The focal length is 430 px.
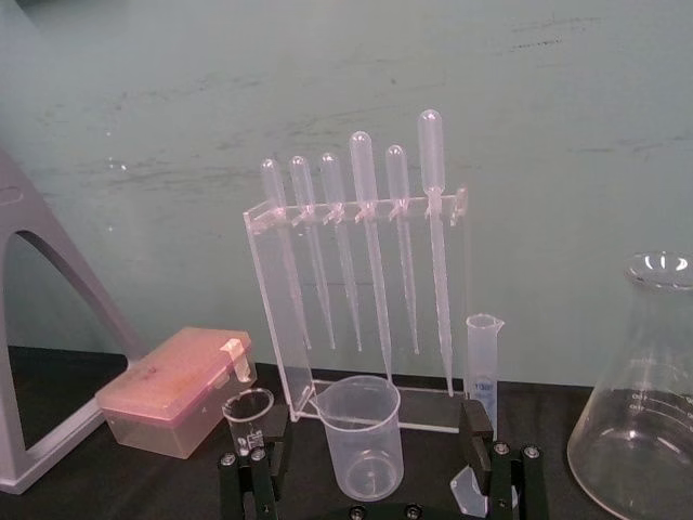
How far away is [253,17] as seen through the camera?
0.58 m

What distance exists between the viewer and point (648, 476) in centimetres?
26.6

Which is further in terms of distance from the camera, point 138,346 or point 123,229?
point 123,229

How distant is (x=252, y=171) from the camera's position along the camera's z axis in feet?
2.21

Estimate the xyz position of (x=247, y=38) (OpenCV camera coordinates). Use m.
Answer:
(-0.145, -0.320, 0.593)

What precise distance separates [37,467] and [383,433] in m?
0.29

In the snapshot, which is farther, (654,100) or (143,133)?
(143,133)

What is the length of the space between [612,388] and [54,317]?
1137mm

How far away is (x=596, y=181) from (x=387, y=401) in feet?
1.34

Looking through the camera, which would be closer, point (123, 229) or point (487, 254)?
point (487, 254)

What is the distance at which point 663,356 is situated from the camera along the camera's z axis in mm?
239

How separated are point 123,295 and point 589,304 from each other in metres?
0.86

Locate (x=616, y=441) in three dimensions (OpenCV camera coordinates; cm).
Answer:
(17.3, 11.4, 27.5)

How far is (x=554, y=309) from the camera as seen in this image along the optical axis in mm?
603

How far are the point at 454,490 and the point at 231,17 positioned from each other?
628 mm

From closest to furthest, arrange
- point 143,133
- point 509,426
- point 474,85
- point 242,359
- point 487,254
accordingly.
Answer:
point 509,426, point 242,359, point 474,85, point 487,254, point 143,133

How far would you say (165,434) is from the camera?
0.34 m

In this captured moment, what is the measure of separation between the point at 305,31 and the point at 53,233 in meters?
0.40

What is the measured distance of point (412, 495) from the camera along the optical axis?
29.2cm

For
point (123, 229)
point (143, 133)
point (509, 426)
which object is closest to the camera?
point (509, 426)

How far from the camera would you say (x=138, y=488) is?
33.0cm

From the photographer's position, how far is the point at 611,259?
1.813ft

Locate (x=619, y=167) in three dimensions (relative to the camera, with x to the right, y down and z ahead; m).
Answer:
(0.323, -0.120, 0.508)
